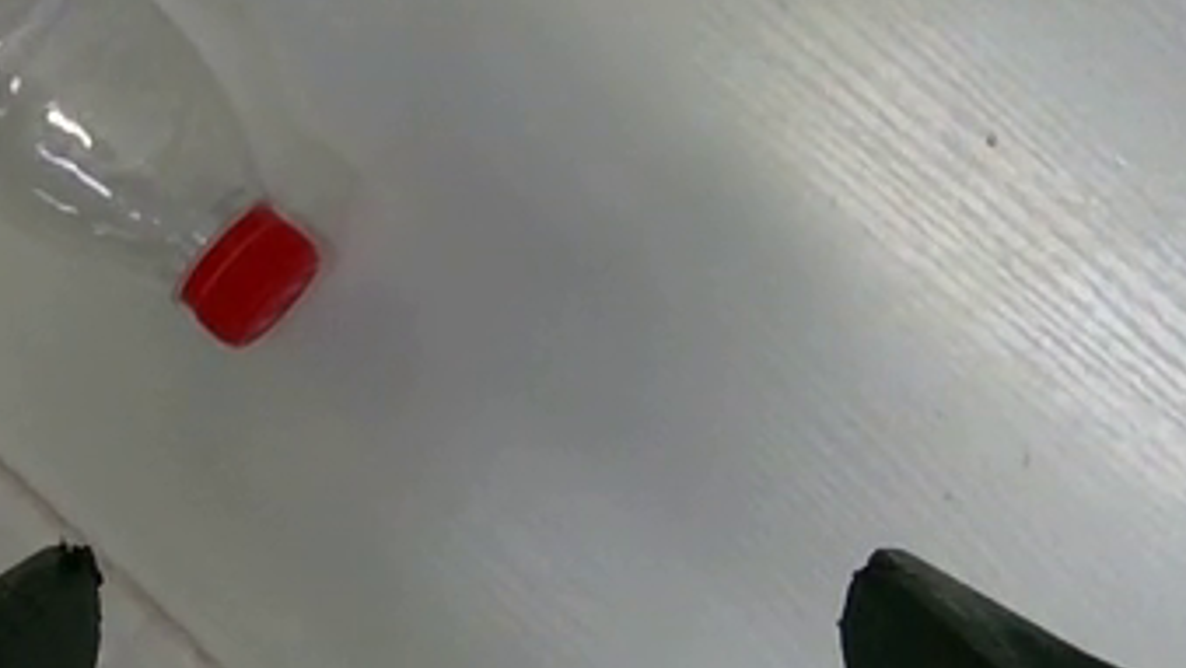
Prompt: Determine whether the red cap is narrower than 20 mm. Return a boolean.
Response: false

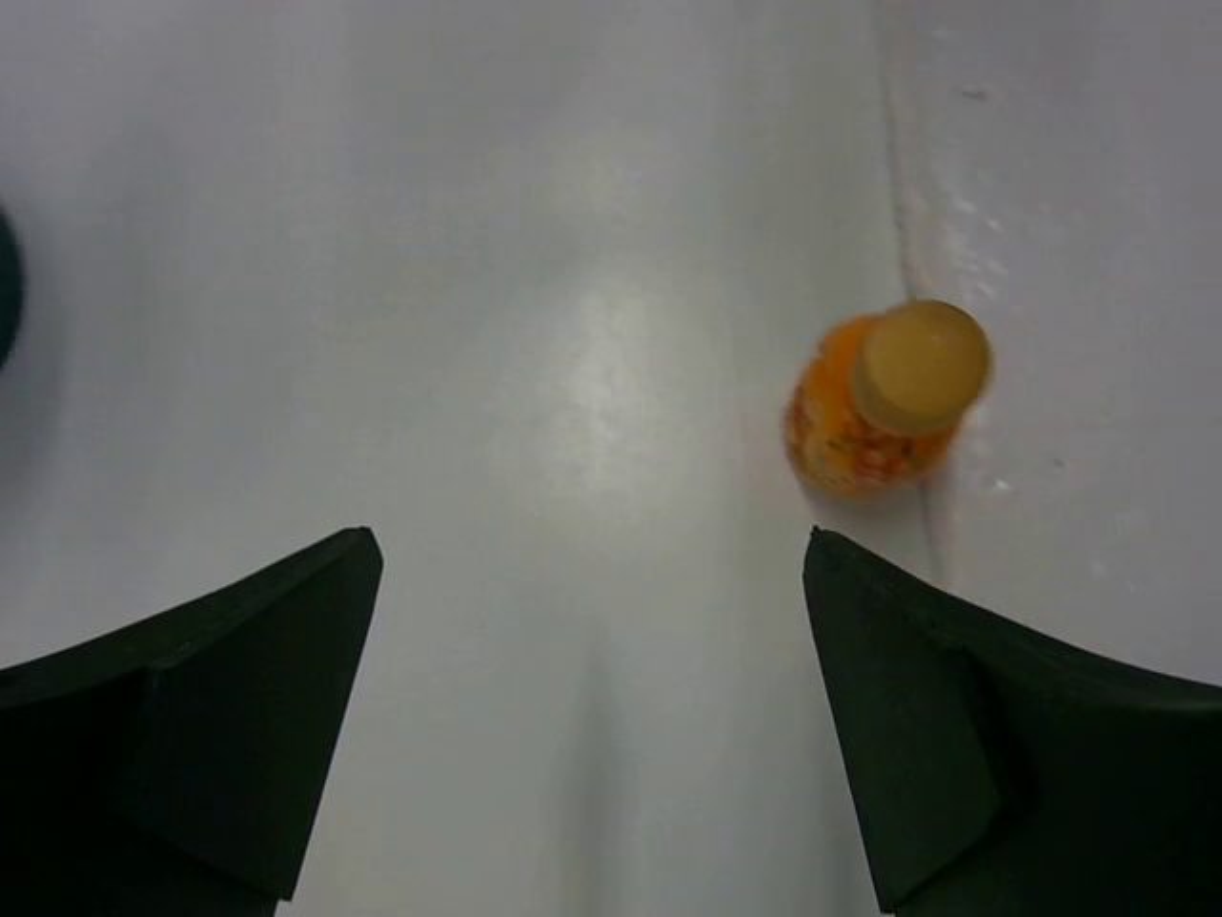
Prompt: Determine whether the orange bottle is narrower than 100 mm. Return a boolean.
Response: true

